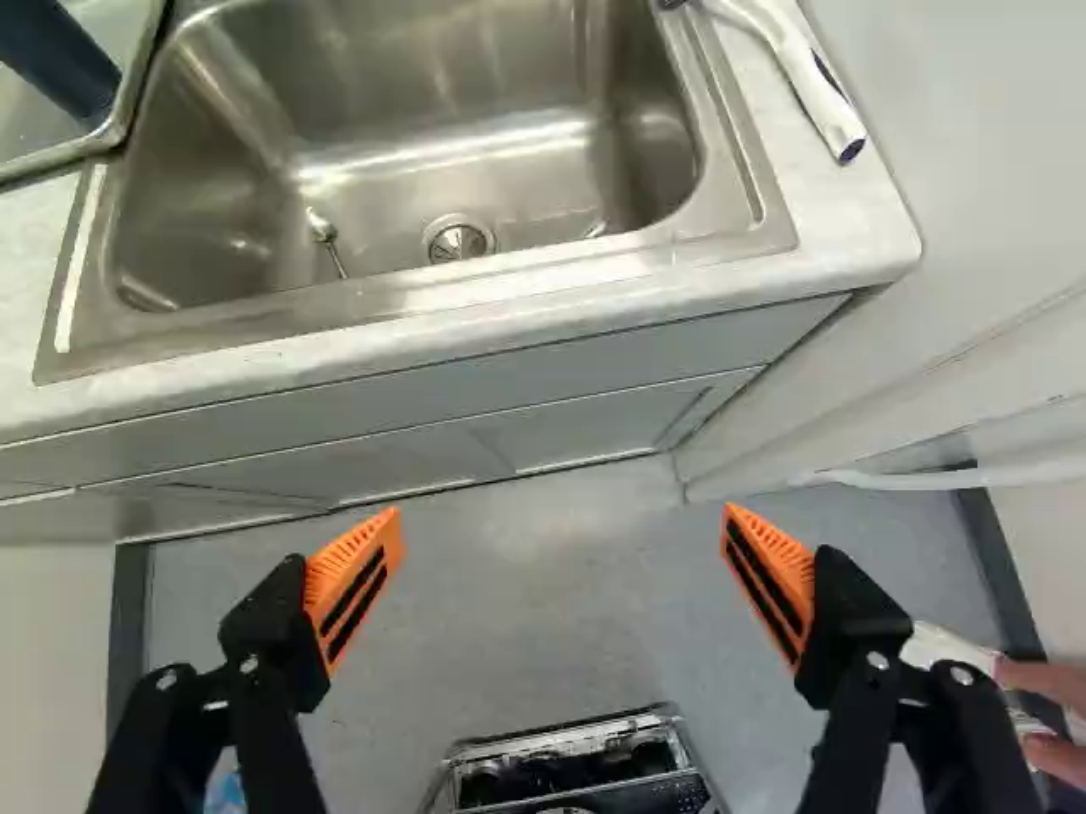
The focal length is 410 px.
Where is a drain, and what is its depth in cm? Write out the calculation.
Position in the image: (462, 241)
Edges: (428, 246), (490, 236)
Size in pixels = sqrt((490 - 428)^2 + (246 - 236)^2) = 63 px
Physical size ≈ 8.7 cm
Depth = focal length * physical size / size in pixels = 410 * 8.7 / 63 = 56.6 cm
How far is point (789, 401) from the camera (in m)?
0.52
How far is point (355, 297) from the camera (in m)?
0.32
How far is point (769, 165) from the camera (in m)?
0.33
